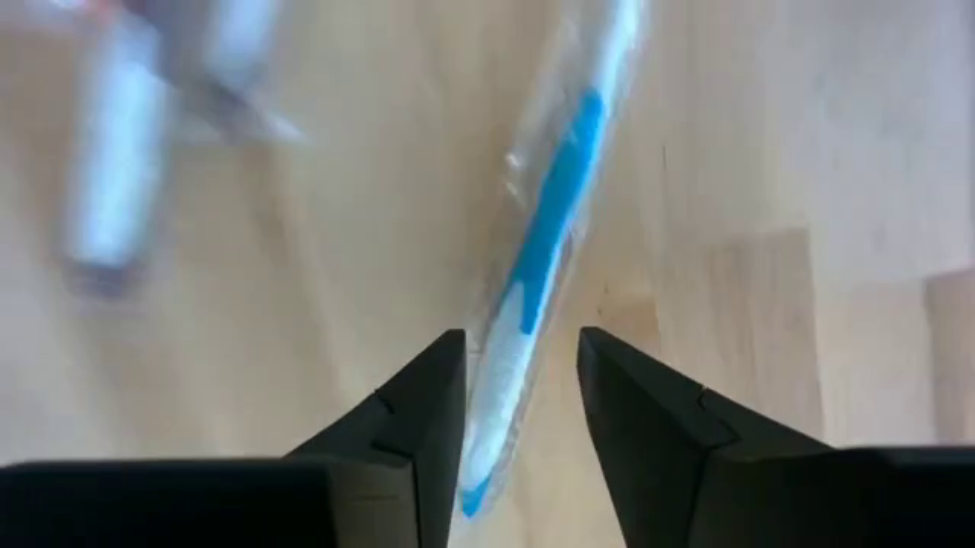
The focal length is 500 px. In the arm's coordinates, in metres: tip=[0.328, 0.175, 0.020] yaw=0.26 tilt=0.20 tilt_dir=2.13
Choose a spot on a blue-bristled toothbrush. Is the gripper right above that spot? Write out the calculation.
Blue-bristled toothbrush: pixel (515, 326)
Where the gripper would land: (529, 320)
Gap right in the picture ≈ -0.005 m
Gap up in the picture ≈ -0.002 m
Picture right, in the arm's axes = (cos(yaw), sin(yaw)) = (cos(0.26), sin(0.26)) = (0.966, 0.257)
Picture up, in the arm's axes = (-sin(yaw), cos(yaw)) = (-0.257, 0.966)
Move = gap right × picture right + gap up × picture up = -0.005 × (0.966, 0.257) + (-0.002) × (-0.257, 0.966) = (-0.004, -0.003) m
New position = tip + move = (0.328, 0.175) + (-0.004, -0.003) = (0.324, 0.172) m
Distance to move = √((-0.004)² + (-0.003)²) = 0.005 m
Lined up (within 0.02 m)? 0.005 < 0.02, so yes
